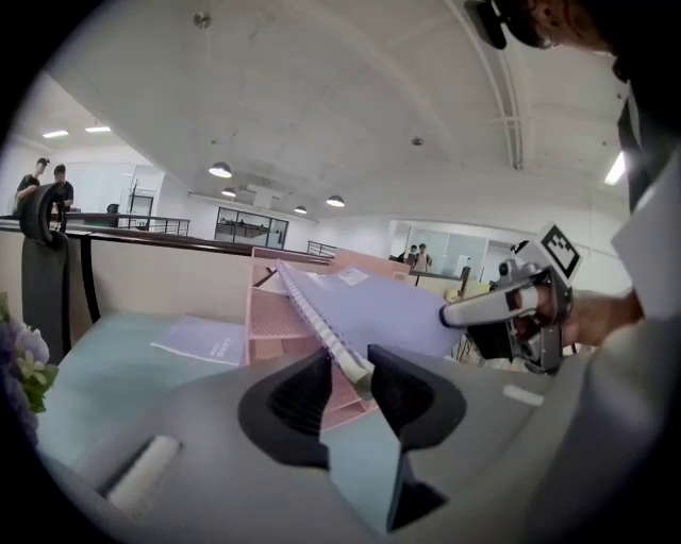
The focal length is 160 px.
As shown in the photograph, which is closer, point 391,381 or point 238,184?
point 391,381

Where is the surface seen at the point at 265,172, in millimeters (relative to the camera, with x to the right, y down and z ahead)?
(-2715, -3395, 4771)

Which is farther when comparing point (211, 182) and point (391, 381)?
point (211, 182)

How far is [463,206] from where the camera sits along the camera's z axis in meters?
2.849

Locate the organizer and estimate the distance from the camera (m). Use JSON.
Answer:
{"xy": [271, 319], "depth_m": 0.164}

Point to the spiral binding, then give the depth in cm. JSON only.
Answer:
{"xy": [338, 345], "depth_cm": 9.6}

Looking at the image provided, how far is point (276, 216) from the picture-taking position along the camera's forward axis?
234.22 inches

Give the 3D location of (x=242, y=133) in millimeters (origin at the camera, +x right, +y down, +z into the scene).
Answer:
(-2442, -3300, 2770)

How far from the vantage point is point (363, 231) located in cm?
526.7

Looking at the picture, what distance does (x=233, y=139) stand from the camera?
289.3 centimetres

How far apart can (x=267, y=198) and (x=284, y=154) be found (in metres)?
2.078

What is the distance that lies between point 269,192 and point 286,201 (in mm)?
798

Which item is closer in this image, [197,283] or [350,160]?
[197,283]

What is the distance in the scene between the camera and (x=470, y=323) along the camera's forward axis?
0.425 ft

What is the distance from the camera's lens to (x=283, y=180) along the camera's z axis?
542.8cm

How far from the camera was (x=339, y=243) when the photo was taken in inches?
229.84

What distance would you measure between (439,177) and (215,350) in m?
4.519

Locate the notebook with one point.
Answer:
(372,315)

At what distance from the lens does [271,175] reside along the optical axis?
16.517 ft

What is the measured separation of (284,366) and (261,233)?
22.903 feet
